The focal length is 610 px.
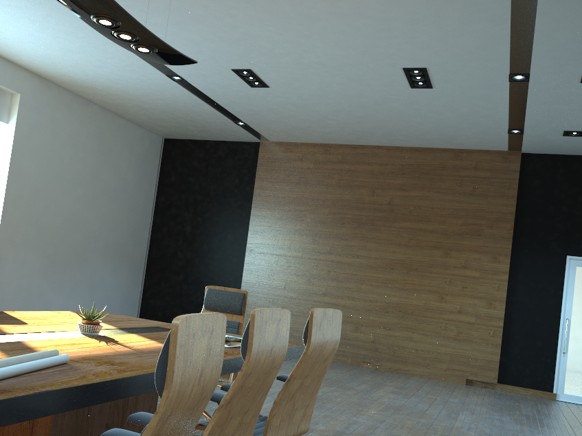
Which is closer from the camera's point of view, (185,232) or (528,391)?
(528,391)

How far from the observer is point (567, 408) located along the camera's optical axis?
842 cm

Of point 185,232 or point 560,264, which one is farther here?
point 185,232

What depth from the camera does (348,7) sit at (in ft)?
18.1

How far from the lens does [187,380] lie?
1517mm

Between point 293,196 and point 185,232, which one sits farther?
point 185,232

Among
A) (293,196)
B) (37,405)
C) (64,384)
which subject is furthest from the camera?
(293,196)

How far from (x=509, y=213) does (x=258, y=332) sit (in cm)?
812

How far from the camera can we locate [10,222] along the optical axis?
27.7 ft

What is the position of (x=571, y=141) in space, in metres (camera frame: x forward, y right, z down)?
(8.78, 3.95, -1.08)

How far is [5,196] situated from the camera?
833cm

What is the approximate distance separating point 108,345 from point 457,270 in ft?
24.8

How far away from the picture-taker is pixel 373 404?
6771 millimetres

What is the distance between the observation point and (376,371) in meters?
9.68

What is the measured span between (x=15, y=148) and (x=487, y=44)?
6277 millimetres

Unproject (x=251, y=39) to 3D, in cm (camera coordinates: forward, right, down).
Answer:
(648, -41, -188)

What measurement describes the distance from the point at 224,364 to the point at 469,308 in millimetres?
7210

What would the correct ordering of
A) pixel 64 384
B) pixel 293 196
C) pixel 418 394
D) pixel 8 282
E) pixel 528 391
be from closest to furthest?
pixel 64 384
pixel 418 394
pixel 8 282
pixel 528 391
pixel 293 196

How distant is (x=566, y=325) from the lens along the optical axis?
9.15m

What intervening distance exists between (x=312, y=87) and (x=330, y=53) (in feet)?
3.93

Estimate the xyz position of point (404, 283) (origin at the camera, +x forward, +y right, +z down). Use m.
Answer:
(9.94, 1.84, 1.07)

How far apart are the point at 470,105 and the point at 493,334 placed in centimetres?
370

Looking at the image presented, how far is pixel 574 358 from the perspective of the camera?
9104 mm
